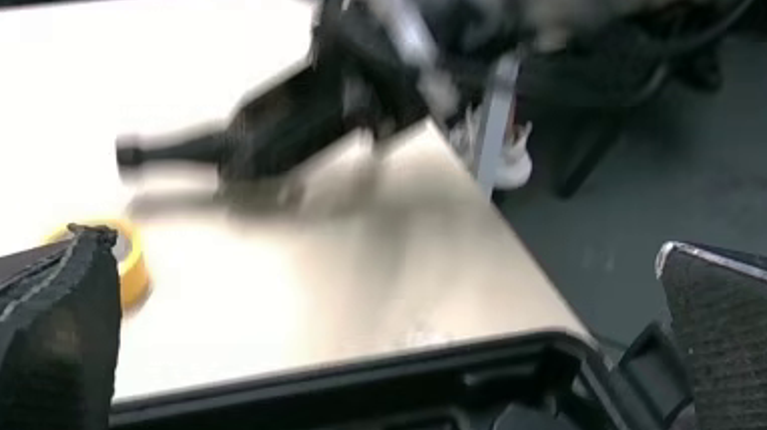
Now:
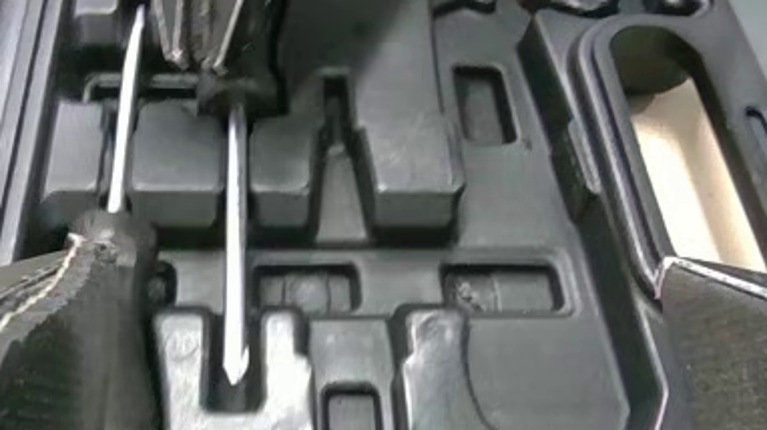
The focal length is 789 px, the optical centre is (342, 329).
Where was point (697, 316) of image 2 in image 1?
on the gripper
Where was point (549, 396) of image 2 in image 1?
out of view
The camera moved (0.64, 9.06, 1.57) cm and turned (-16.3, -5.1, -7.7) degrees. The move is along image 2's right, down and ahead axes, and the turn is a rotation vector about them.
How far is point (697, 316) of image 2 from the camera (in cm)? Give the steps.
In image 1: it moves with the camera, so can't triangulate
Depth ≈ 9.4 cm
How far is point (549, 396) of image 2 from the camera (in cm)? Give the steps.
In image 1: out of view, so can't triangulate
Depth ≈ 16.8 cm
